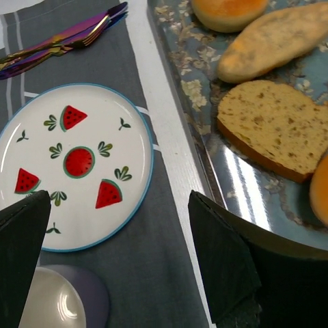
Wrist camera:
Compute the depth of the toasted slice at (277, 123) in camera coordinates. 269 millimeters
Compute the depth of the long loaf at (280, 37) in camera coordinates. 277 millimeters
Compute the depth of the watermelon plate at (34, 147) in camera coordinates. 344 millimeters
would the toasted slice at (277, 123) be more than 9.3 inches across No
